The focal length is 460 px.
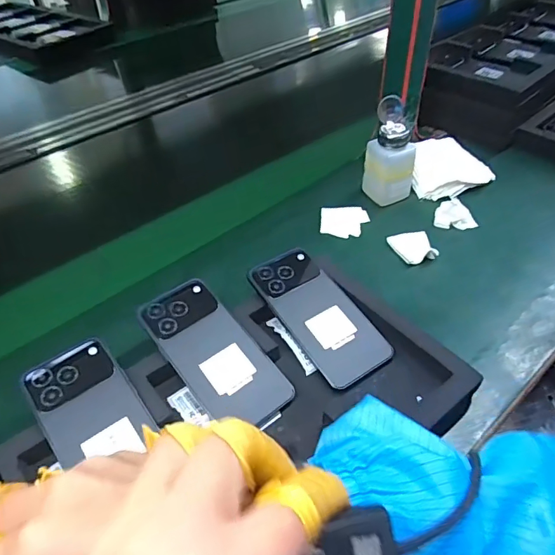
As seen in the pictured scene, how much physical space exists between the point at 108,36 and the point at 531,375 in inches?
47.94

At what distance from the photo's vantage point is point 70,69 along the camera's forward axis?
1.157 meters

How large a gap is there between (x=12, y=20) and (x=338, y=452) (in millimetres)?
1400

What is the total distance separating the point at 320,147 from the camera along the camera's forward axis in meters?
0.773

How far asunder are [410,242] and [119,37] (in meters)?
1.029

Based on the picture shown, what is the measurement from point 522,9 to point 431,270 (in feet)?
2.444

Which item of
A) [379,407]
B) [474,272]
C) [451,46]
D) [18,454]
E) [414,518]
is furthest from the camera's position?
[451,46]

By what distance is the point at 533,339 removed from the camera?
0.466 meters

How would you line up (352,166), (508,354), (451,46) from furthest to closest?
(451,46)
(352,166)
(508,354)

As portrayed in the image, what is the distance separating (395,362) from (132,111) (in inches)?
29.26

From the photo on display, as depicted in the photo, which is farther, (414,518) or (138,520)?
(414,518)

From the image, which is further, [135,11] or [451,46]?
[135,11]

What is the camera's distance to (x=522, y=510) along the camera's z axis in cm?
21.7

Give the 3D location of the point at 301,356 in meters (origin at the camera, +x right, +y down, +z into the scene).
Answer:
(0.024, 0.078, 0.448)

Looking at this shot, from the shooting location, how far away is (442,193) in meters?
0.636

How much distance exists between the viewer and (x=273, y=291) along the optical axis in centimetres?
47.6

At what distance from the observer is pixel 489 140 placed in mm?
709

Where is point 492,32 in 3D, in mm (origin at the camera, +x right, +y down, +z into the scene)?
(392, -446, 838)

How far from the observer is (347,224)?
2.005 ft

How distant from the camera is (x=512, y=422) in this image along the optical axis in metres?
0.726

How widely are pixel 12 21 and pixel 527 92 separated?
1.217 meters

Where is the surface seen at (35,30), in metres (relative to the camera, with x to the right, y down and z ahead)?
(-0.576, -0.589, 1.141)

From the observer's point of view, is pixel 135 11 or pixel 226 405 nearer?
pixel 226 405
